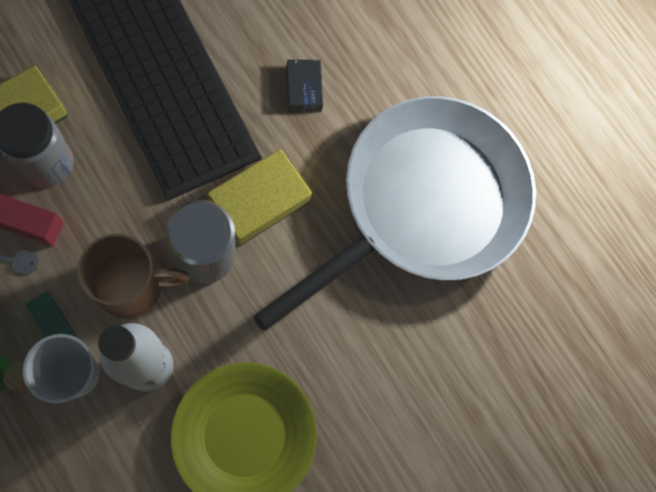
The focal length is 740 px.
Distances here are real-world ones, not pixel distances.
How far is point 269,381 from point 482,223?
339 mm

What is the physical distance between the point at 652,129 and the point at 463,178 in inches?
11.25

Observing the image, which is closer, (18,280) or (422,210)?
(18,280)

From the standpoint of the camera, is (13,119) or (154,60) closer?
(13,119)

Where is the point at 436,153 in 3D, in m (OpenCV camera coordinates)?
(0.142, -0.122, 0.973)

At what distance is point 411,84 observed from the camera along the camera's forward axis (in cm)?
99.7

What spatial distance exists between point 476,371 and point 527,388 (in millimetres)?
67

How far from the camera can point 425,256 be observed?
0.94 meters

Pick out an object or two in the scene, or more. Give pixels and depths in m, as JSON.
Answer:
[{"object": "jar", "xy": [34, 146], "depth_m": 0.802}, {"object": "plate", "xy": [244, 432], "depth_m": 0.859}, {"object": "sponge", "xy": [261, 196], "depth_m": 0.895}, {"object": "mug", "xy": [124, 276], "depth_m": 0.887}]

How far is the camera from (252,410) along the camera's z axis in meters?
0.87

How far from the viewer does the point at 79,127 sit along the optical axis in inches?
36.58

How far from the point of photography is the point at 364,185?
3.118 ft

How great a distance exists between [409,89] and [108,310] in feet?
1.58

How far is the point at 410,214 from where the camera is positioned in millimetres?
948

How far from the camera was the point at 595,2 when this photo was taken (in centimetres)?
106.3

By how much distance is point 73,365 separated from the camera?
2.804 ft

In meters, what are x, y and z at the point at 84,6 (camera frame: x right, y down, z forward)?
(-0.313, -0.308, 0.952)

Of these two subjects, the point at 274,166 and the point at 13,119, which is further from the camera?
the point at 274,166
